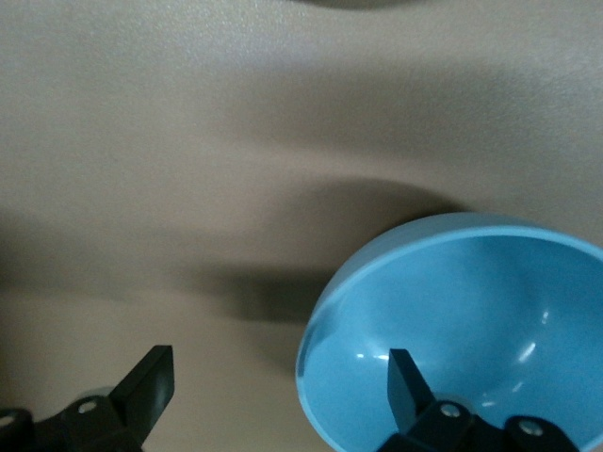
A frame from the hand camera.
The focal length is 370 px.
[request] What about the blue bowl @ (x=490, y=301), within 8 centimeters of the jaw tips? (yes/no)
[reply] no
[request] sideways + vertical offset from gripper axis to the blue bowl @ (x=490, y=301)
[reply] right 10.5 centimeters and up 2.3 centimeters
